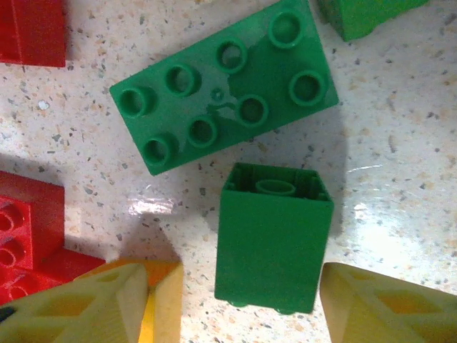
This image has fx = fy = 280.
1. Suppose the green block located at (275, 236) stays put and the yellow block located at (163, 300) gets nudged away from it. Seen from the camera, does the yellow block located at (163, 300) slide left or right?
left
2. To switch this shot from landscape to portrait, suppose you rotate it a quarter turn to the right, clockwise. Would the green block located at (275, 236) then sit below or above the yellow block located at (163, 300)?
below
